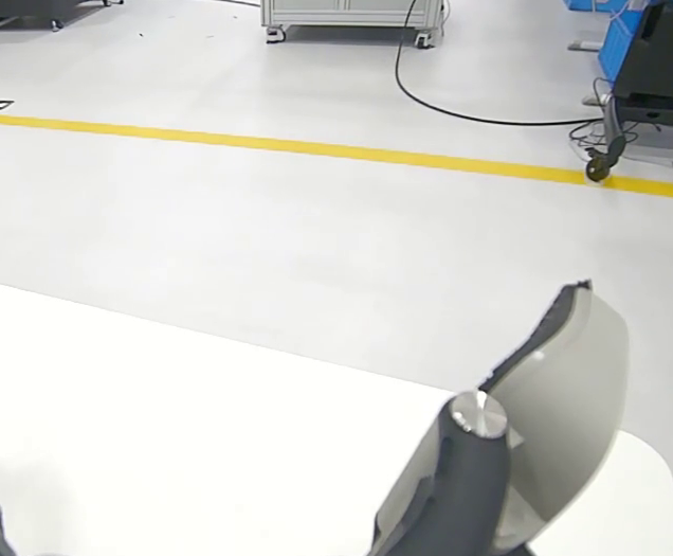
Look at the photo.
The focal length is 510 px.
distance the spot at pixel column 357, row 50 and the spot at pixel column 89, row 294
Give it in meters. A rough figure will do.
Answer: 2.1
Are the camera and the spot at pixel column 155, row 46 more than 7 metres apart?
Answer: no
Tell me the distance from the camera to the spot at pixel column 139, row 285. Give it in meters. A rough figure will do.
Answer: 1.3
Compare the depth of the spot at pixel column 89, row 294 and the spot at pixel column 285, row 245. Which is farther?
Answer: spot at pixel column 285, row 245
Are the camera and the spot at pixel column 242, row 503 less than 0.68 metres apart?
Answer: yes
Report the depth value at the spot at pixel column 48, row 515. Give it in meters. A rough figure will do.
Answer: 0.3
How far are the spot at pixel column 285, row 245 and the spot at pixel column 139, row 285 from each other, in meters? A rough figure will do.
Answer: 0.4
